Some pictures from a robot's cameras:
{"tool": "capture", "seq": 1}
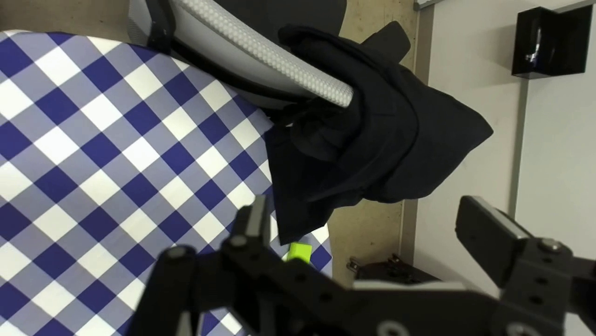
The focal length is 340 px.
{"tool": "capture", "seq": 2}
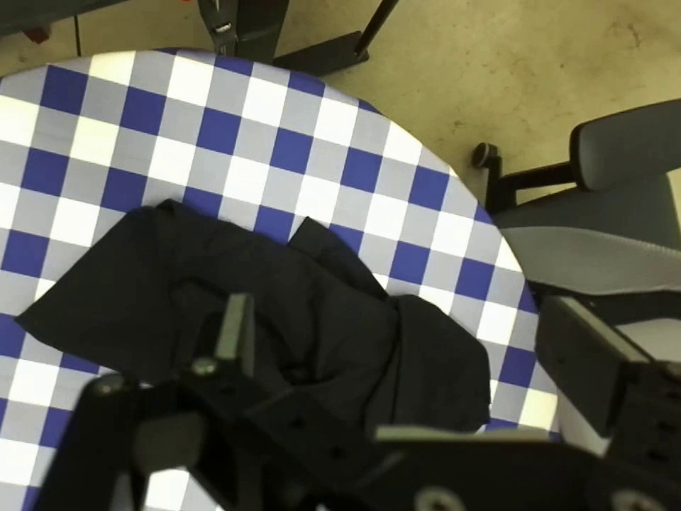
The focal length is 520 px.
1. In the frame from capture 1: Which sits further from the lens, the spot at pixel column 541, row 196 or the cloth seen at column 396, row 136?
The spot at pixel column 541, row 196
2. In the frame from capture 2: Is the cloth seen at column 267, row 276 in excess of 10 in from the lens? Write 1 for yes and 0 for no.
1
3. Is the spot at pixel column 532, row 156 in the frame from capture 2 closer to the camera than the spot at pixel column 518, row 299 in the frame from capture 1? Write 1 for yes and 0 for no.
0
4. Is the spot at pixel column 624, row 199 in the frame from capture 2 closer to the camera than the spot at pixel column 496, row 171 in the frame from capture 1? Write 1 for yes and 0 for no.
1
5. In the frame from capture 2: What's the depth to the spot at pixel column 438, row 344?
~23.6 in
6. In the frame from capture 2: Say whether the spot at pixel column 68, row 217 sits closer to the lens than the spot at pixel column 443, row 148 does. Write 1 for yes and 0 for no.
1
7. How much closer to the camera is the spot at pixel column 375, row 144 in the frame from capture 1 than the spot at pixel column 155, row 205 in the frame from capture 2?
9.0 in
